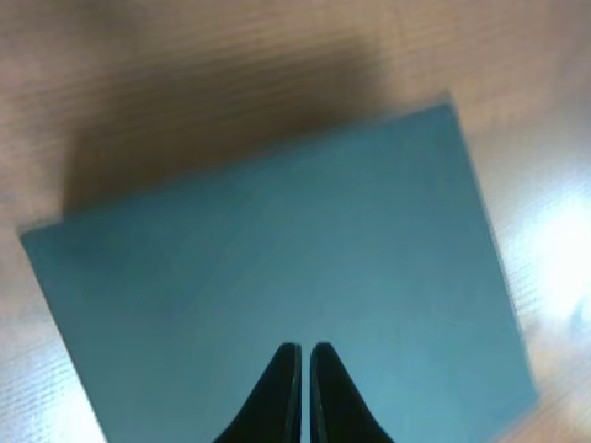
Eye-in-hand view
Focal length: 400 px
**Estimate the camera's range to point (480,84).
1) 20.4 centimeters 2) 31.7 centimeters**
2

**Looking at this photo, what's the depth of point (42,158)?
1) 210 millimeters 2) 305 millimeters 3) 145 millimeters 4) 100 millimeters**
1

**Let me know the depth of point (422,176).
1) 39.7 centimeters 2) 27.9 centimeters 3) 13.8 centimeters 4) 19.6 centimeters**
4

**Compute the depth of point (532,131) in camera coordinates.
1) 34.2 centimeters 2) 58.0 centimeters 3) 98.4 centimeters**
1

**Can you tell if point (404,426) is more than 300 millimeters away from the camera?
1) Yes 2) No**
2

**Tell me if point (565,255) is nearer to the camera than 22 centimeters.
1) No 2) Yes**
1

